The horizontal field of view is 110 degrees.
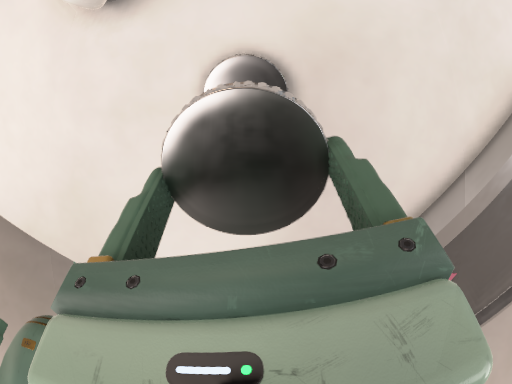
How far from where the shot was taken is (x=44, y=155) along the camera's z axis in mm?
313

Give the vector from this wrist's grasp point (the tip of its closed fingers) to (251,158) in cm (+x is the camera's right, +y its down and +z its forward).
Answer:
(0.3, -0.2, -1.6)

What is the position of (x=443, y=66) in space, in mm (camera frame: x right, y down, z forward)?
(238, -159, 253)

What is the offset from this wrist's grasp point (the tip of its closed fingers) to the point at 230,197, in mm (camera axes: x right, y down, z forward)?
(-9, 18, -2)

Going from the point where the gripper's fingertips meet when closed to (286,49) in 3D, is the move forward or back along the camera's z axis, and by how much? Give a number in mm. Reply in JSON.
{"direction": "forward", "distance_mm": 102}

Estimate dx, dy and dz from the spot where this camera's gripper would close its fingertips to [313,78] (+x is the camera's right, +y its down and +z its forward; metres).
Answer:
(0.069, -0.111, 0.120)

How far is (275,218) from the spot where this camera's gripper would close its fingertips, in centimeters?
3.6

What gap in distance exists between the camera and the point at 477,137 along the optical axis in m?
0.31

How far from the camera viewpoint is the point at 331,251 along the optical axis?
0.06 m

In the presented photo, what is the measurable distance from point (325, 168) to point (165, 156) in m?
0.09

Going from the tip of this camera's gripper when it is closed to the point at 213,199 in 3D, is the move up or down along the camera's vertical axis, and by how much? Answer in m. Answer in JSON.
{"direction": "down", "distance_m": 0.019}

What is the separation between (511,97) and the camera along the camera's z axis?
263mm

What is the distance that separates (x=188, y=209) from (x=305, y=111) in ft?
0.28

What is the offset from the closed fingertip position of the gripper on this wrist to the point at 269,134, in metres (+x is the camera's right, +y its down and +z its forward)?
(0.012, -0.013, -0.023)

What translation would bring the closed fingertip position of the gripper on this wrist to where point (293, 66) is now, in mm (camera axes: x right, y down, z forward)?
(46, -121, 113)

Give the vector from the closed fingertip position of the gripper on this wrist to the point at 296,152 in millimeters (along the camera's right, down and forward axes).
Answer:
(26, -5, -18)

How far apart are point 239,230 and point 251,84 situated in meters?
0.09

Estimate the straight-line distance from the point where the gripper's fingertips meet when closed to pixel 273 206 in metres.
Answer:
0.03

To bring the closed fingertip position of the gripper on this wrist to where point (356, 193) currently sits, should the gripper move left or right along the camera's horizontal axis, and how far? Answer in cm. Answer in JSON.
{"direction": "right", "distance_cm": 4.4}

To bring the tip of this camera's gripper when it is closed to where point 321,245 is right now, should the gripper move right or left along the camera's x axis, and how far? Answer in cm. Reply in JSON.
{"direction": "right", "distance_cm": 2.2}
